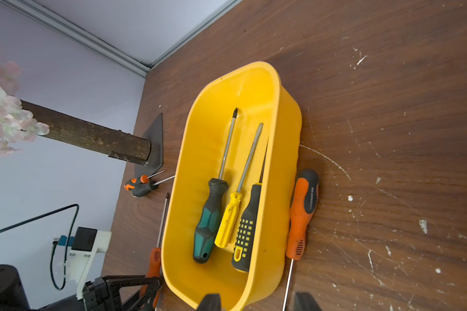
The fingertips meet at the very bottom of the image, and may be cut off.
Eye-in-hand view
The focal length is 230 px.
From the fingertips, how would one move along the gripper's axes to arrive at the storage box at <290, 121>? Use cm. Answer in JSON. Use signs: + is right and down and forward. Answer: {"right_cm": 4.3, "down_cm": -3.0, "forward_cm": 17.7}
